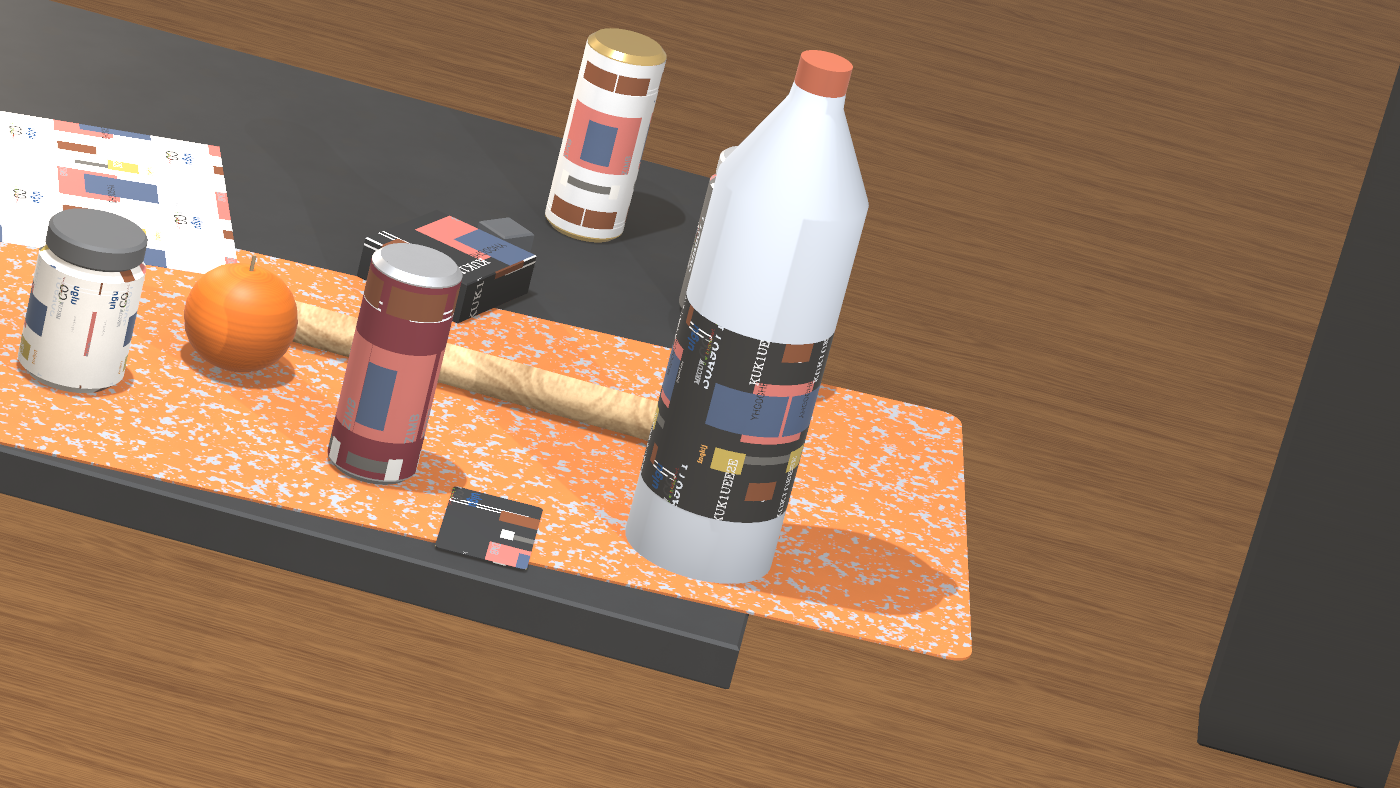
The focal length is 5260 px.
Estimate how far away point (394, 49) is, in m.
6.25
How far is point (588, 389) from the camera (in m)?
3.18
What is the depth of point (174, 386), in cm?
310.2
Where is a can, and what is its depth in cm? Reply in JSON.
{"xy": [605, 135], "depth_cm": 342.4}
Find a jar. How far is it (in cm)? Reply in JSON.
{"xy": [84, 301], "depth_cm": 303.1}
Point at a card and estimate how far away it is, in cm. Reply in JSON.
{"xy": [489, 528], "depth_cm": 302.7}
